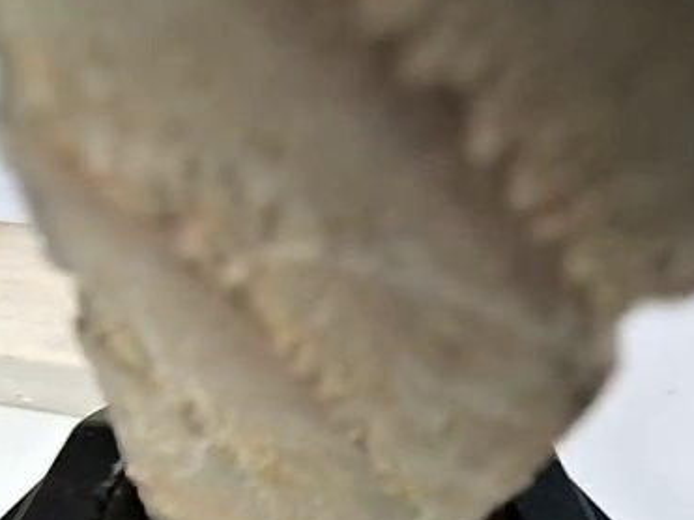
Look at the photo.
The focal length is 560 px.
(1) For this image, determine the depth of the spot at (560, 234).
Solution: 0.043 m
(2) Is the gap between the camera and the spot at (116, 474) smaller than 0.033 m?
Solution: nope
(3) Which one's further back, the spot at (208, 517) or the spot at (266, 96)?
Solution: the spot at (208, 517)
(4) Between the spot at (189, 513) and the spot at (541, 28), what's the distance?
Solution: 0.057 m
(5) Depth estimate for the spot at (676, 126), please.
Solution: 0.043 m
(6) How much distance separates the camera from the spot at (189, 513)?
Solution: 0.061 m
